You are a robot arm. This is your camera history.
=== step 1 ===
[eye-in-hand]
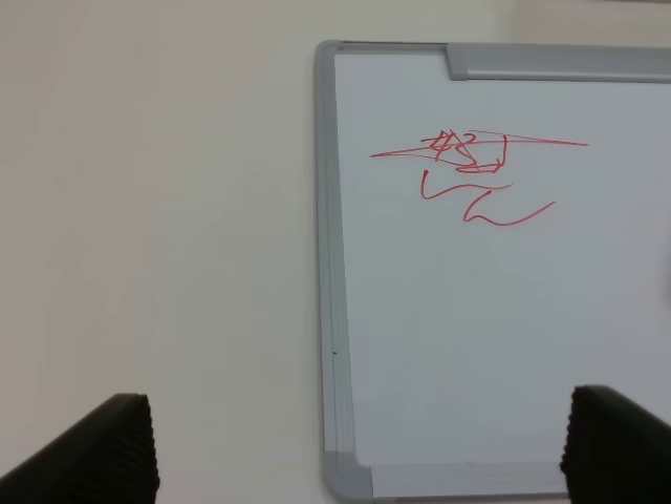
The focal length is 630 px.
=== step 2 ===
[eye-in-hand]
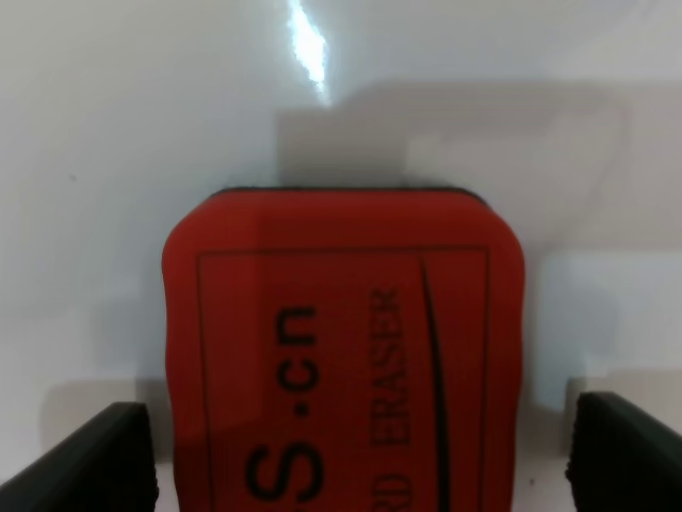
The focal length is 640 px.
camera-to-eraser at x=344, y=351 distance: 94 mm.
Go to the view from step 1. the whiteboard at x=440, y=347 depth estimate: 404 mm.
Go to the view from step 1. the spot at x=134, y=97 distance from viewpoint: 512 mm.
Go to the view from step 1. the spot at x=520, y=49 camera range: 556 mm.
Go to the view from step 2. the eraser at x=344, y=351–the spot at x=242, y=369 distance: 15 mm.
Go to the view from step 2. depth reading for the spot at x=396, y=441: 97 mm.
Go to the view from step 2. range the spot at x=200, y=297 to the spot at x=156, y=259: 23 mm.
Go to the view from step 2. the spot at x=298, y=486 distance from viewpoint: 98 mm.
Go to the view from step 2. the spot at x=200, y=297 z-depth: 92 mm.
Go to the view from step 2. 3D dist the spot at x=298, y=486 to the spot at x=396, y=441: 16 mm.
